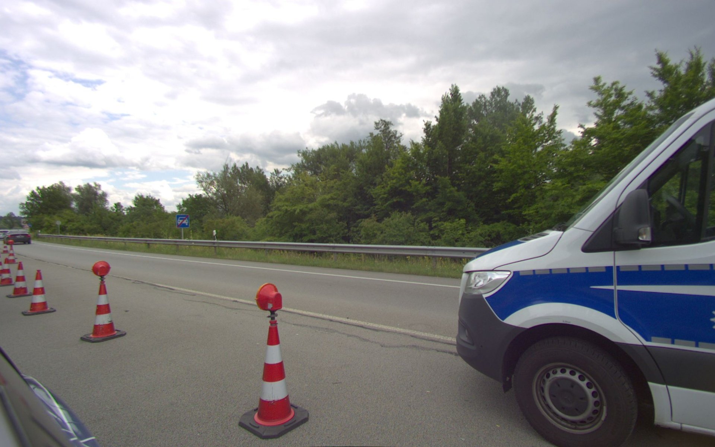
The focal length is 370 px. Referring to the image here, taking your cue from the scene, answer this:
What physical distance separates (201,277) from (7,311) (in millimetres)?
4690

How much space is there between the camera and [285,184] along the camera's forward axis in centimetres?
7924

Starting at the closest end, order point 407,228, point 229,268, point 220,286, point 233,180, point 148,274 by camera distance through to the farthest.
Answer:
point 220,286
point 148,274
point 229,268
point 407,228
point 233,180

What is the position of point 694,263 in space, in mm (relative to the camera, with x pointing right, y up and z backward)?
(1857, -215, -2013)

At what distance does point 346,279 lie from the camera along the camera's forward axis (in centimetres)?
1032

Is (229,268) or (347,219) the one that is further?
(347,219)

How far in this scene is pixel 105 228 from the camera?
204 feet

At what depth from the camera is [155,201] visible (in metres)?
64.0

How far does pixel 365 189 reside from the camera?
21063 millimetres

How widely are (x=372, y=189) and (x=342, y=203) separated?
6.34 ft

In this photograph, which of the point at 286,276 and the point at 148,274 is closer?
the point at 286,276

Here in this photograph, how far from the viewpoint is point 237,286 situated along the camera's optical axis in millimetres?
9469

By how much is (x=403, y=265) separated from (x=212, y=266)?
7309 mm

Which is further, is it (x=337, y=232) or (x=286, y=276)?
(x=337, y=232)

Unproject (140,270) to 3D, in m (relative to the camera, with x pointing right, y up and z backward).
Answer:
(-7.48, -1.67, -13.13)

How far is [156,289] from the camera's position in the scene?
918 cm

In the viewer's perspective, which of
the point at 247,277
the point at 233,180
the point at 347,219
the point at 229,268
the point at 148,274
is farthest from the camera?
the point at 233,180

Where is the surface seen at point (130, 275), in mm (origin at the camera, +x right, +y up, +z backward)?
(-7081, -1657, -11867)

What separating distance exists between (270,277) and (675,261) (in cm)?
984

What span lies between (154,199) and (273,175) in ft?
77.5

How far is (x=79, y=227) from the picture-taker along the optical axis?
2396 inches

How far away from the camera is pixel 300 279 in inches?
407

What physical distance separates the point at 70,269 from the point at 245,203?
120ft
